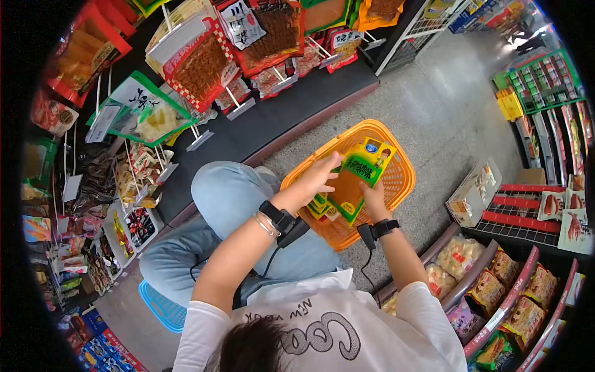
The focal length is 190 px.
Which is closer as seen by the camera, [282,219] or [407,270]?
[282,219]

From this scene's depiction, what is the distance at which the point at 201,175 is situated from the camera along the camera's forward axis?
14.37 inches

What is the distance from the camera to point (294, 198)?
13.08 inches

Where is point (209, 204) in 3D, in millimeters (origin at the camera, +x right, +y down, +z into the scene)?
(-215, 40, 364)

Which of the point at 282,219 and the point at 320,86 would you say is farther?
the point at 320,86

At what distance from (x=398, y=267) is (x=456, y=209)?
69.4cm

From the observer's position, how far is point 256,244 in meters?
0.296

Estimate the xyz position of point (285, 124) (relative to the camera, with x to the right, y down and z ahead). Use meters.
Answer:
(-0.114, -0.275, 0.824)

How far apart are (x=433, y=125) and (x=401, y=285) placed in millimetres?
953

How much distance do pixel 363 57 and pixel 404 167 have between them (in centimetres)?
56.2

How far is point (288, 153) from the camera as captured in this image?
2.789 feet

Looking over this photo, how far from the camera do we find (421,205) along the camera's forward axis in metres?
0.906

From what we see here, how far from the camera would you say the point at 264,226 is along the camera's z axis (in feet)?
1.007

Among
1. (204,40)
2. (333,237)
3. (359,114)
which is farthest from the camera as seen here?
(359,114)

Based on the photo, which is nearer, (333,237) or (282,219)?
(282,219)

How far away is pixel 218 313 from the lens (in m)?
0.215

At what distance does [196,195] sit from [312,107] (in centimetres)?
62.6

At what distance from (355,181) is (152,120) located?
1.862ft

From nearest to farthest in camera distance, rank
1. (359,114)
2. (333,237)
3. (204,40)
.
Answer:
(204,40)
(333,237)
(359,114)

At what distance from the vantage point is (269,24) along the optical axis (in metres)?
0.278

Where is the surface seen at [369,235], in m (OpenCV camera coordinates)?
(0.147, 0.124, 0.454)

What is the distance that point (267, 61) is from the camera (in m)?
0.386

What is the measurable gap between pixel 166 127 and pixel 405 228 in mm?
1068
